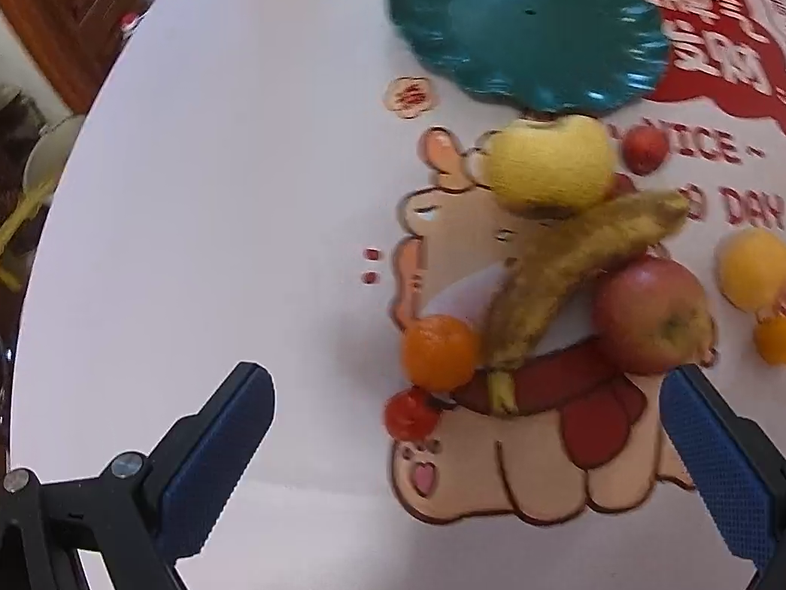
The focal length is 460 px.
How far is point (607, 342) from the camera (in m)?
0.227
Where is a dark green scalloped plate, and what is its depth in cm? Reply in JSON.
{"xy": [525, 21], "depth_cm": 35.8}
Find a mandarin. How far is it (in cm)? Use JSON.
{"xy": [440, 352], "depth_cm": 21.8}
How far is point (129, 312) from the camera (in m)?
0.236
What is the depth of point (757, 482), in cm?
6.2
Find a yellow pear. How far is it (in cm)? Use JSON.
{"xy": [551, 164], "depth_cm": 23.6}
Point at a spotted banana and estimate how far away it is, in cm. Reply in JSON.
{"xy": [578, 269], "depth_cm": 23.4}
